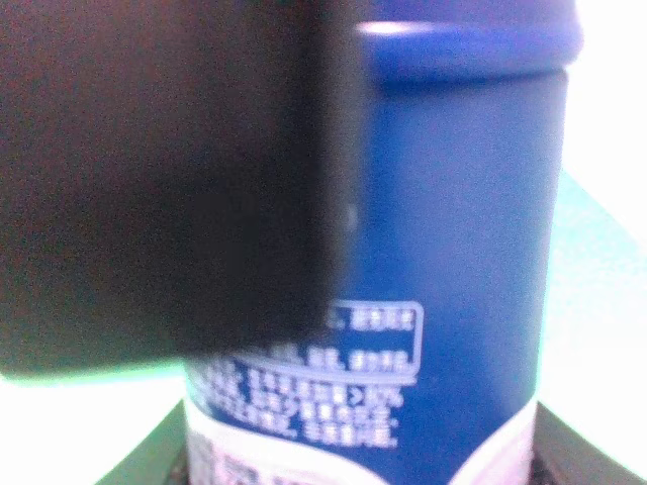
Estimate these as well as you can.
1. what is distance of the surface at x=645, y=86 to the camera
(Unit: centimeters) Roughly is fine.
39 centimeters
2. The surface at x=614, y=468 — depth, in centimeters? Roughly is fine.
10 centimeters
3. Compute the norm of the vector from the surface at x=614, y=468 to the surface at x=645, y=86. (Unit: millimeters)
362 millimeters
